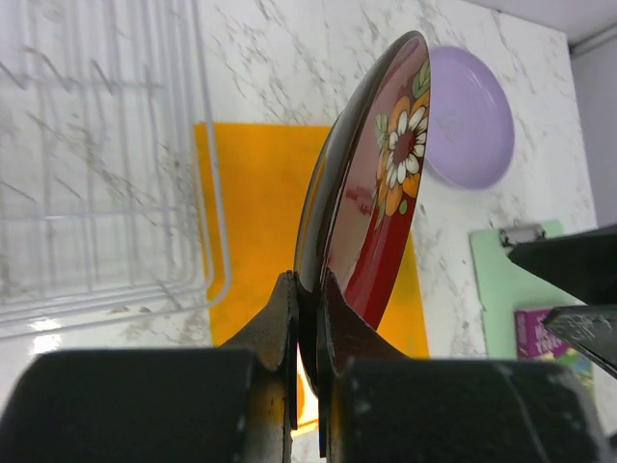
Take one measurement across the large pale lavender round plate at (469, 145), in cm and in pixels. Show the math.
Physical span ~ 18.8 cm
Edge pixels: (468, 188), (473, 55)
Span in pixels = sqrt((473 - 468)**2 + (188 - 55)**2) = 133 px
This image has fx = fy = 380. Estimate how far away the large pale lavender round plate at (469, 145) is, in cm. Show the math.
Distance = focal length * physical span / span in pixels = 380 * 18.8 / 133 = 53.7 cm
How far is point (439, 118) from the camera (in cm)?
51.3
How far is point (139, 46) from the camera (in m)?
0.349
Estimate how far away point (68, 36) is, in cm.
32.4
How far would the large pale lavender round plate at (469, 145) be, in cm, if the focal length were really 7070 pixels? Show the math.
Distance = focal length * physical span / span in pixels = 7070 * 18.8 / 133 = 999.4 cm
